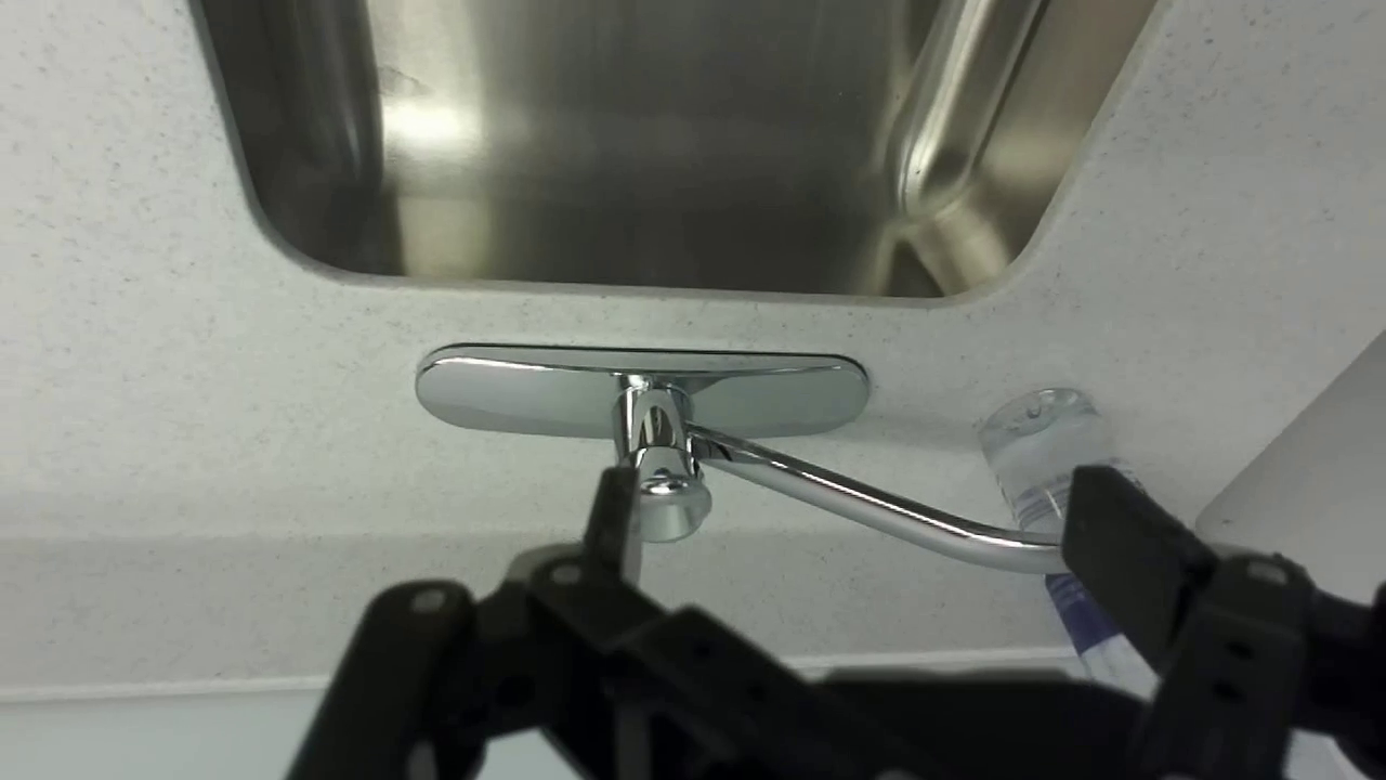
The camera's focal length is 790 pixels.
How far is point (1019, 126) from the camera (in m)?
0.468
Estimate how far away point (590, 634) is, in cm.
10.1
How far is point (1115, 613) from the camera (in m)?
0.142
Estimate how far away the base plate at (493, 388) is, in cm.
45.6
